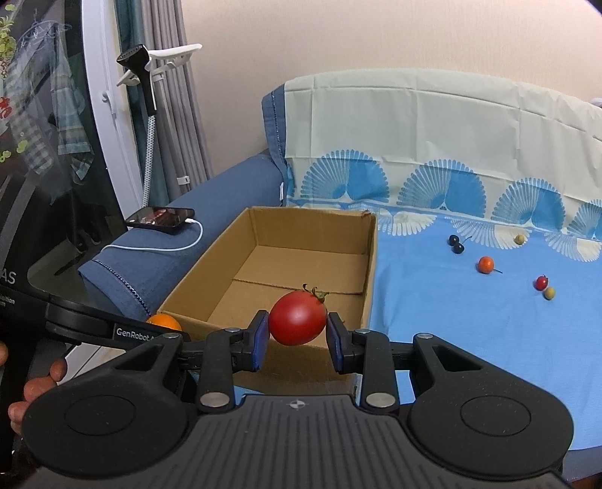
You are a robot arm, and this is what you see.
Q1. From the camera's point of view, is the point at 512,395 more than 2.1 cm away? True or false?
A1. true

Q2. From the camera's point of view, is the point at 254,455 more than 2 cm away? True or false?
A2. true

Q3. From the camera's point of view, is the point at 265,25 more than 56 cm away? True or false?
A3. true

